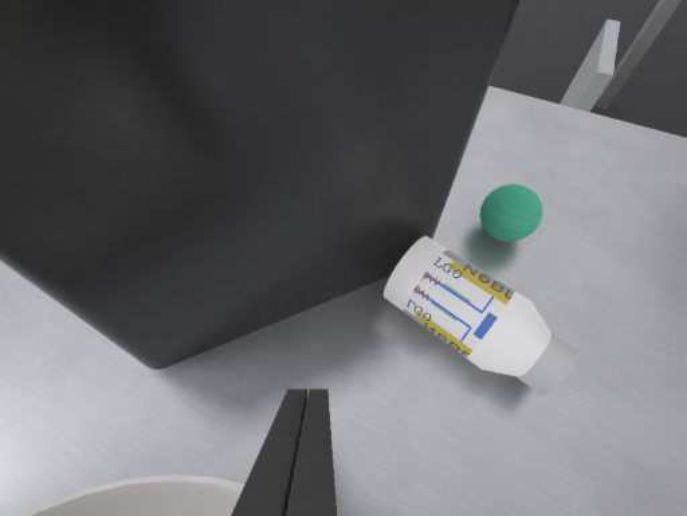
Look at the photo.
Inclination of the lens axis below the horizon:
55°
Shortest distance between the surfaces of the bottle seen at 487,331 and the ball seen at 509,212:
0.046 metres
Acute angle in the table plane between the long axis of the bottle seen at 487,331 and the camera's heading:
50°
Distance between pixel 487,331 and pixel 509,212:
0.093 metres
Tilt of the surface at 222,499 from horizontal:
66°
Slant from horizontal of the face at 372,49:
90°
